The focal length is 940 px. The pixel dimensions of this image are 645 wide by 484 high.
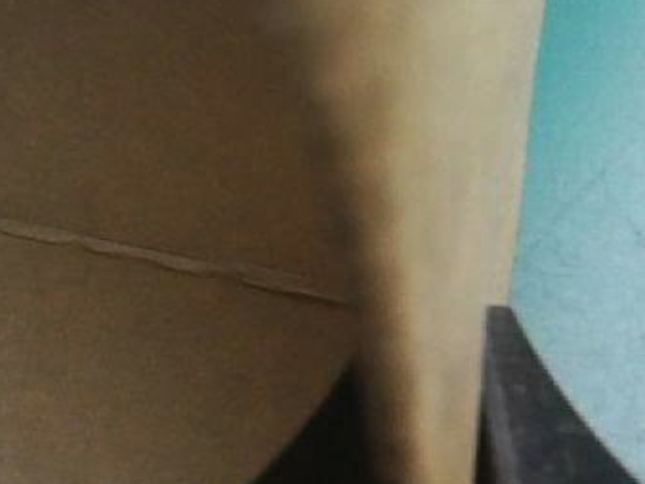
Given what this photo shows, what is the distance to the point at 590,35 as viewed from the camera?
26.0cm

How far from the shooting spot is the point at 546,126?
0.817 feet

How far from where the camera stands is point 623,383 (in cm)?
21.9

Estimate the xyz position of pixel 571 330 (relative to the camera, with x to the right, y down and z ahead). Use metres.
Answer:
(0.059, 0.021, 0.225)

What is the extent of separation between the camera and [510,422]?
0.091 meters

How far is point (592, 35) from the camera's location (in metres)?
0.260

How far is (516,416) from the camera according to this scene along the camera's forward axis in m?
0.092

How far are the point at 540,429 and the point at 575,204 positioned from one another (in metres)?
0.158

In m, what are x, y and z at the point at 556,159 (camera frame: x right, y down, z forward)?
(0.062, -0.022, 0.245)

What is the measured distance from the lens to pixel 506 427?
0.090 meters

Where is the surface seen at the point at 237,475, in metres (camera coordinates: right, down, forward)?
(-0.017, 0.048, 0.208)

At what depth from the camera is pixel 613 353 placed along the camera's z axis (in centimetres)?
22.2

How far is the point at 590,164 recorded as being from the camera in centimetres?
24.3
